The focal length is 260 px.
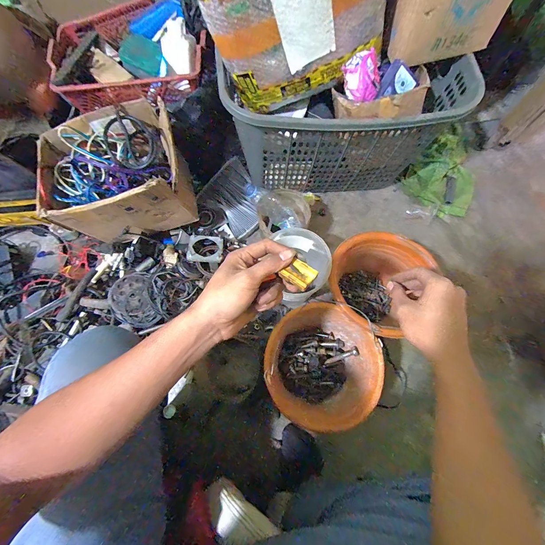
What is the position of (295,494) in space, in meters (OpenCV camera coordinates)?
(0.053, 0.512, 0.610)

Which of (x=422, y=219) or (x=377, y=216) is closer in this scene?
(x=422, y=219)

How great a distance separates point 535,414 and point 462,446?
0.215m

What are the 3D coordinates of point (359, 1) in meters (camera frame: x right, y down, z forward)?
(0.159, -0.494, 0.482)

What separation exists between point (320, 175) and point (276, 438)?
70.3 cm

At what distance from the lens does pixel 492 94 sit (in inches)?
37.46

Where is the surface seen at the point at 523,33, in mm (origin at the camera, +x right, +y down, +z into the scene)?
(810, -773, 855)

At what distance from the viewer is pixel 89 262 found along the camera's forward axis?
0.737 metres

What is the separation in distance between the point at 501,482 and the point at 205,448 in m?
0.783

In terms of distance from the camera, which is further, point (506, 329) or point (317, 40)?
point (506, 329)

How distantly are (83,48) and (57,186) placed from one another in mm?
365

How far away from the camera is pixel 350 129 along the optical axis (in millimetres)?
569

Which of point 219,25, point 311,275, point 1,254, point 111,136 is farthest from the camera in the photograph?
point 1,254

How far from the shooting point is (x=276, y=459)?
637 mm

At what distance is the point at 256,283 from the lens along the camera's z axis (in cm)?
29.0

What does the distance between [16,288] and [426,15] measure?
108.9 cm

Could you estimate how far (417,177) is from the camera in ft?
2.807

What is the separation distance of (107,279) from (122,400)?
53.1 cm

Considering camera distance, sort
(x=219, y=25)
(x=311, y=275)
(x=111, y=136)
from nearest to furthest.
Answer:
(x=311, y=275)
(x=219, y=25)
(x=111, y=136)

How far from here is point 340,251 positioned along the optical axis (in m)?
0.636

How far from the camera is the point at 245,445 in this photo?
0.657 m

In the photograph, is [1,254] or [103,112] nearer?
[103,112]

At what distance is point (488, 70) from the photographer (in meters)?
0.929
